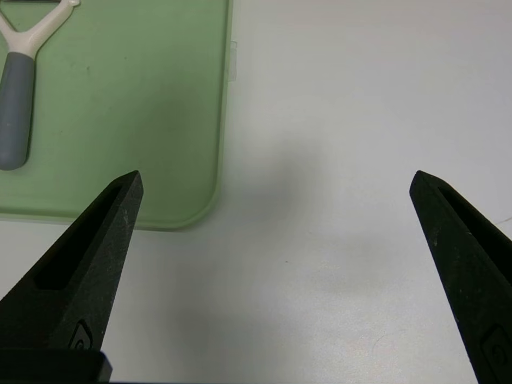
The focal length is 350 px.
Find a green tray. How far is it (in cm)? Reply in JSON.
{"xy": [138, 108], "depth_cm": 26.0}
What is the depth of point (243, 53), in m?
0.26
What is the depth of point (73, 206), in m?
0.26
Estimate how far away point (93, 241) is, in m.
0.08
